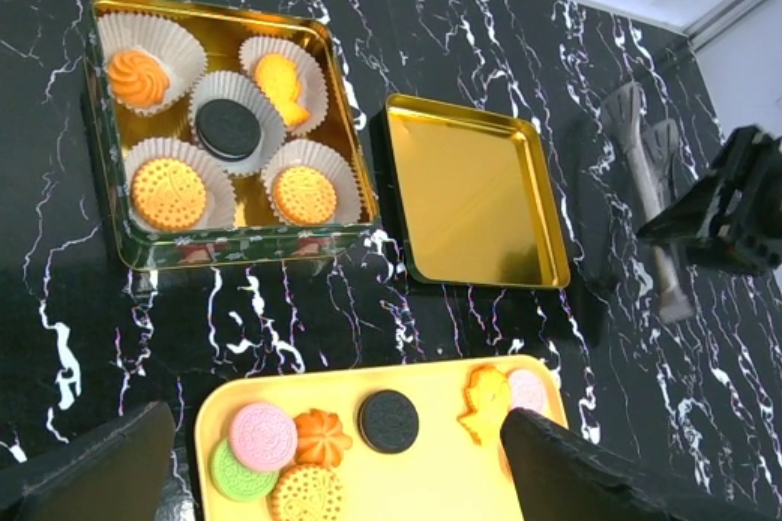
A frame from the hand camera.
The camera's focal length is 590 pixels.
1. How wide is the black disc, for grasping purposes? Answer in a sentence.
From the image, the width of the black disc is estimated at 4.6 centimetres.
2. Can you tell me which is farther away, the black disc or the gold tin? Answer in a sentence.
Between the black disc and the gold tin, the object deeper in the scene is the black disc.
